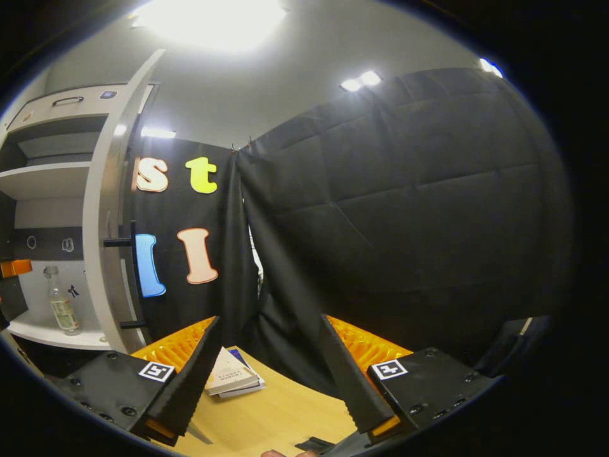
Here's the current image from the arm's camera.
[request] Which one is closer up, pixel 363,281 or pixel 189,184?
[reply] pixel 363,281
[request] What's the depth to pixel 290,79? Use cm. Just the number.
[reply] 172.4
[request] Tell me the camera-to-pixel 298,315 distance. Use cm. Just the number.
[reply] 85.4
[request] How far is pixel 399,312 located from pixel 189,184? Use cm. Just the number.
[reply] 118.8
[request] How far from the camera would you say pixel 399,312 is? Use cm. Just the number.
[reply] 60.0
